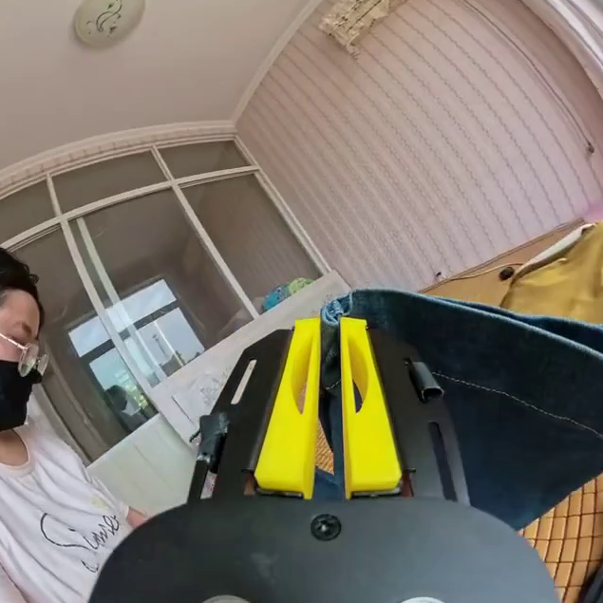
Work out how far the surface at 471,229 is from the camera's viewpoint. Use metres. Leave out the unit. 1.62
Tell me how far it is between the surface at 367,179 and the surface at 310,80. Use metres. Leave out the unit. 1.00
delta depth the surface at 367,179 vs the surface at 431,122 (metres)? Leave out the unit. 0.49
